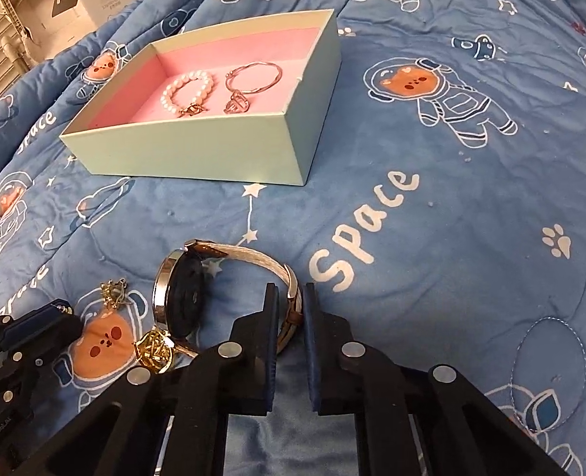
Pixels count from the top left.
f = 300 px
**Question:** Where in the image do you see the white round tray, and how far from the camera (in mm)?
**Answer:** I can't spot any white round tray.

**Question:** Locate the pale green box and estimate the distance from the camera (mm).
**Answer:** (191, 154), 156 millimetres

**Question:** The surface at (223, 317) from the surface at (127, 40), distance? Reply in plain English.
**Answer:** Between the surface at (223, 317) and the surface at (127, 40), the distance is 338 millimetres.

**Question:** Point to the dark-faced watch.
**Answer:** (182, 297)

